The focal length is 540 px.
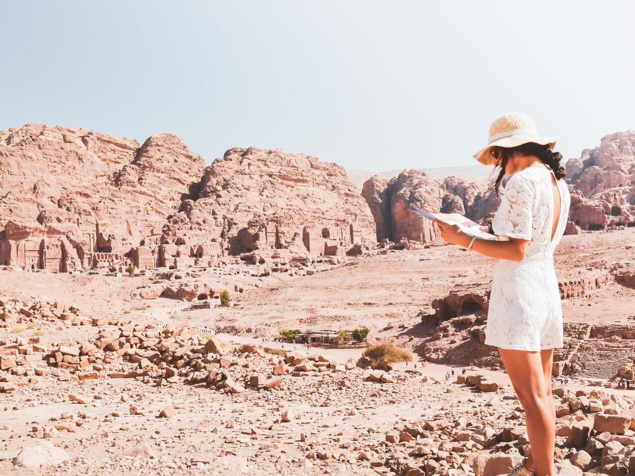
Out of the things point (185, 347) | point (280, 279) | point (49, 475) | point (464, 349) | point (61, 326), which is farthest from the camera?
point (280, 279)

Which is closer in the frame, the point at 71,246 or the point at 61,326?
the point at 61,326

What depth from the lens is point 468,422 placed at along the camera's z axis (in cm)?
652

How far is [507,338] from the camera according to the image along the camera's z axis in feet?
9.81

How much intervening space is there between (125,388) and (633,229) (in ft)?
181

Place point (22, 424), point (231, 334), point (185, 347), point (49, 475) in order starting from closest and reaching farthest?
point (49, 475) → point (22, 424) → point (185, 347) → point (231, 334)

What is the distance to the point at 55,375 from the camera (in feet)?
33.2

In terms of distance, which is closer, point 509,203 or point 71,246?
point 509,203

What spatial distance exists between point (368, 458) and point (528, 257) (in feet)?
10.1

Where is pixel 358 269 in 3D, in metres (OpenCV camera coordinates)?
(3.97, 3.11, 53.27)

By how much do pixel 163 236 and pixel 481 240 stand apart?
68.7m

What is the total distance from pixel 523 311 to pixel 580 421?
2988mm

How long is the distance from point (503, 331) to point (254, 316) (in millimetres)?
31651

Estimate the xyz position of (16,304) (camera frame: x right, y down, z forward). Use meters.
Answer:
(-11.12, 2.45, 19.36)

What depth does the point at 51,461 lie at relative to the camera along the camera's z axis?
15.3 ft

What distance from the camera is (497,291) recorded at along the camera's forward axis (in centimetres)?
311

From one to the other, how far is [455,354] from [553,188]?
18.6m

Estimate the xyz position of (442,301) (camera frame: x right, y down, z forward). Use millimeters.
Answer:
(5777, 2958, 25467)

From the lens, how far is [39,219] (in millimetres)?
60605

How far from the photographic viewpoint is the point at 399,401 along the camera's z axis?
874 centimetres

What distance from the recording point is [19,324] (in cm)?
1597

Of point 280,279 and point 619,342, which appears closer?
point 619,342

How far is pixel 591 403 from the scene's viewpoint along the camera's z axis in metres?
6.61
